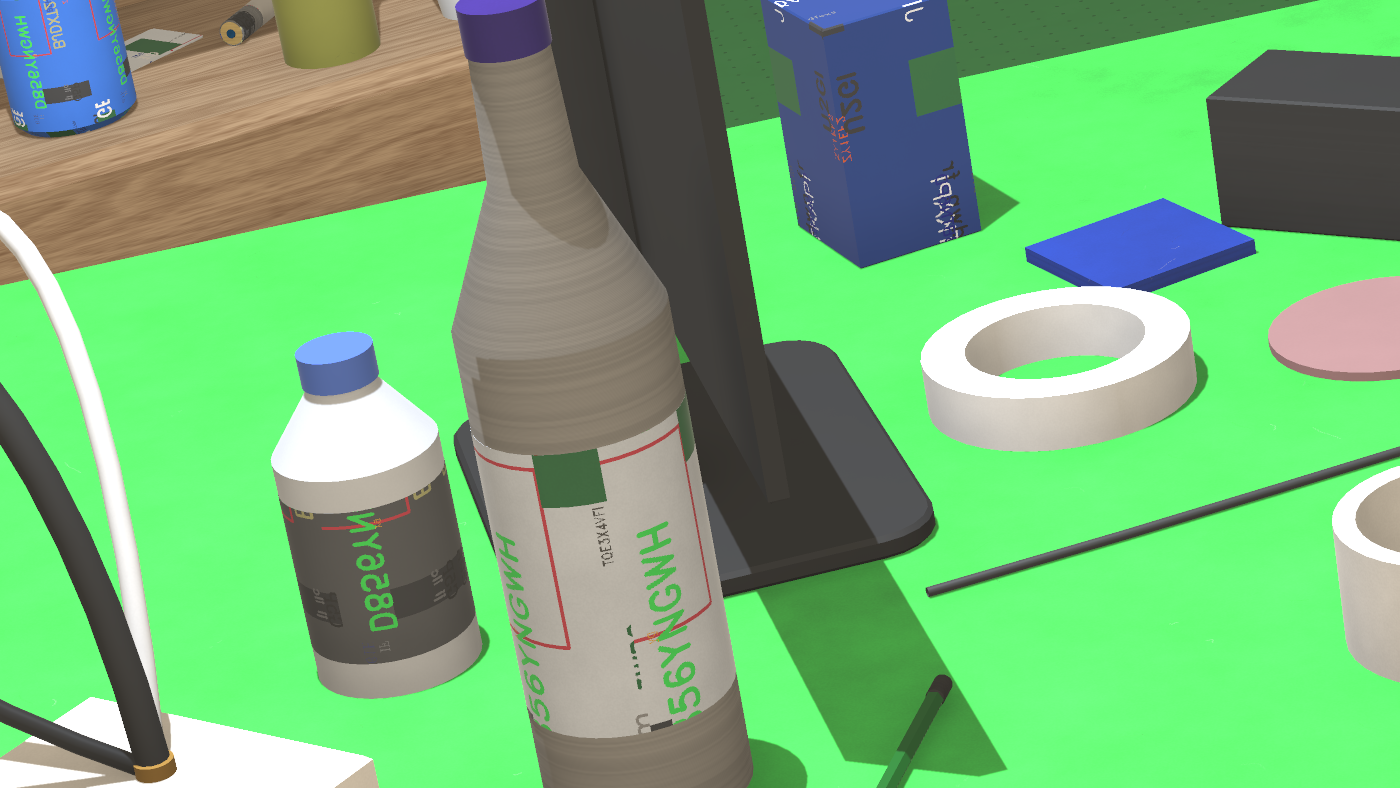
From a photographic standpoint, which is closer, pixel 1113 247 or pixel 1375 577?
pixel 1375 577

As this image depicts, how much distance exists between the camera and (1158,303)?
6.106 ft

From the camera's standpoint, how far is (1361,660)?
1.588 m

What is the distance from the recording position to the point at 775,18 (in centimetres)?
202.2

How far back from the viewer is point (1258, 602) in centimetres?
164.8

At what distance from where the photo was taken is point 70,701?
1.738 metres

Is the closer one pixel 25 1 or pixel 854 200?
pixel 854 200

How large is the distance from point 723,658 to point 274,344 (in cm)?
54.4

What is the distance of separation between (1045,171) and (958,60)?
2.560 metres

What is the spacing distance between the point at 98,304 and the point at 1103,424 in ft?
1.869

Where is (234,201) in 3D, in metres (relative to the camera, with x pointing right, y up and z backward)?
(-0.337, 0.140, -3.204)

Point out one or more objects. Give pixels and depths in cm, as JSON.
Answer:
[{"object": "bottle", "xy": [372, 529], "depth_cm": 166.7}]

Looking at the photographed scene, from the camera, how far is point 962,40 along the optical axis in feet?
15.395

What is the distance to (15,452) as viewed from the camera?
56.53 inches

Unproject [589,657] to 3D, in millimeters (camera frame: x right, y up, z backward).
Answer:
(-38, -91, -1535)

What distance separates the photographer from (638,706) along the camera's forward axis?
5.057 feet

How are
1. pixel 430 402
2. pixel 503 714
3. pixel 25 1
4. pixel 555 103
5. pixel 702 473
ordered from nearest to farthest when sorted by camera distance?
1. pixel 555 103
2. pixel 503 714
3. pixel 702 473
4. pixel 430 402
5. pixel 25 1

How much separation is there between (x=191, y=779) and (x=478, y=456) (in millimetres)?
162
